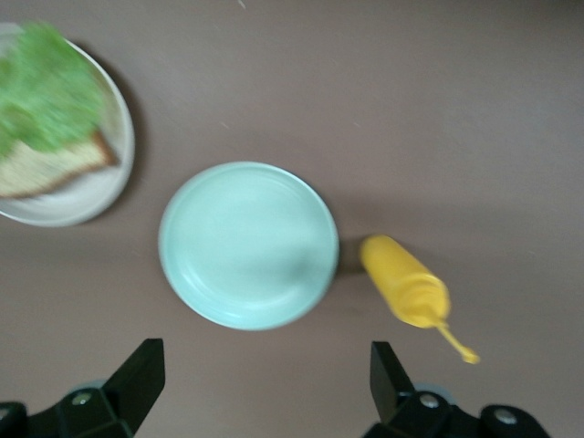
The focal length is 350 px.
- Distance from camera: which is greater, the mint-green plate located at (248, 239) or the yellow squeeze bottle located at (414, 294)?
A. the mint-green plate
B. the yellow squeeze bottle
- A
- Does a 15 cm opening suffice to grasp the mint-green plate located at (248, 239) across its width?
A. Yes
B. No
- B
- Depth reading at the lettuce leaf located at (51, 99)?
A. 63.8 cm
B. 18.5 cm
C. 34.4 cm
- C
